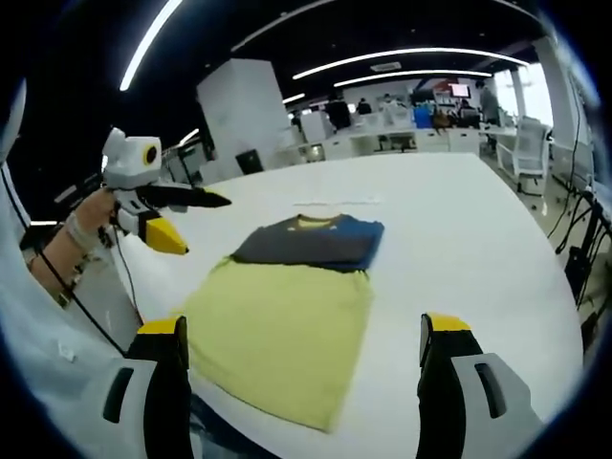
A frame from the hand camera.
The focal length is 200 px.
> Along the viewing direction, how far away is point column 426, row 130? A rough figure will do.
About 1711 millimetres from the camera.
> Tell me if point column 253, row 295 is farther away than point column 247, row 122.
No.
> Identify whichever of the table at column 460, row 219 and point column 207, row 348 lies farther from the camera.
The table at column 460, row 219 is more distant.
> For this image, is the camera closer to point column 393, row 239 or not, when compared with point column 449, row 164?
Yes.
> Give me the depth of point column 200, row 121. A rough figure will do.
Maybe 3188 millimetres.
> Estimate how far the table at column 460, row 219 lies from point column 393, row 239 in the physical scene. A rough figure will do.
My estimate is 177 millimetres.
